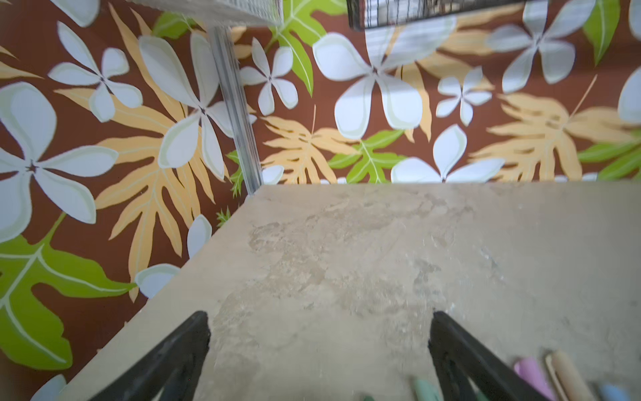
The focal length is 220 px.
Could you estimate how far the sage cap near (425,388) is from the camera, in cm? Roughly is fine. Answer in JSON. Answer: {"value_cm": 18}
Estimate the true distance between the sage cap near (425,388) and the spot at (464,333). I need it in cm. Roughly is fine. Answer in JSON. Answer: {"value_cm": 14}
So how far away from us is the spot at (283,246) in this picture, in cm? Roughly is fine. Answer in JSON. Answer: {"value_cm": 36}
What's the distance from my viewpoint to the spot at (432,105), in cm? Roughly is fine. Answer in JSON. Answer: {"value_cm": 46}
